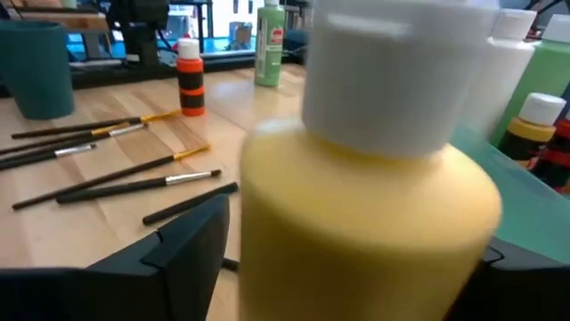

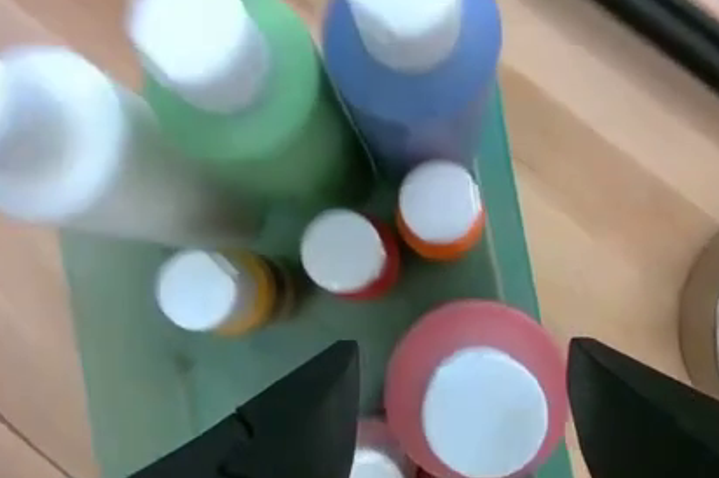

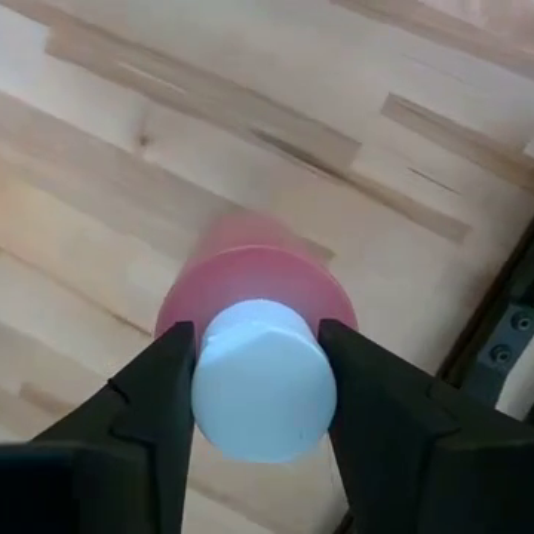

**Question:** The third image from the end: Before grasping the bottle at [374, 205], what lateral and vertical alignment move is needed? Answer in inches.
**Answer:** Right: 0.2in / up: 1.2in

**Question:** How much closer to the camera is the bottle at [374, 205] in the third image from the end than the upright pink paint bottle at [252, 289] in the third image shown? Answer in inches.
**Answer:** 2.4in

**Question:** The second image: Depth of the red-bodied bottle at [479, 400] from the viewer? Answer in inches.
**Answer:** 4.9in

